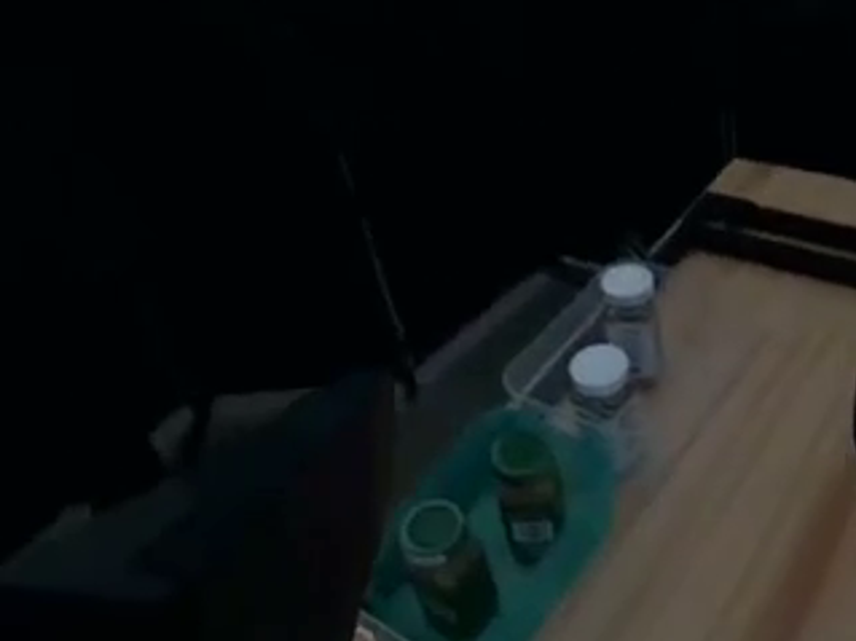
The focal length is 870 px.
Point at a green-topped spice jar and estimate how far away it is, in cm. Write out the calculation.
Position in the image: (446, 559)
Opposite edges: (426, 503), (473, 637)
Span in pixels = √((473 − 426)² + (637 − 503)²) = 142 px
True span ≈ 10.0 cm
Depth = focal length × true span ÷ span in pixels = 870 × 10.0 ÷ 142 = 61.3 cm
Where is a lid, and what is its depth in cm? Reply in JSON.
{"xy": [602, 360], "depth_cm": 66.8}
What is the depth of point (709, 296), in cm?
88.5
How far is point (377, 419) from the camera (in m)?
0.098
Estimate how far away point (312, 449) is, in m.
0.079
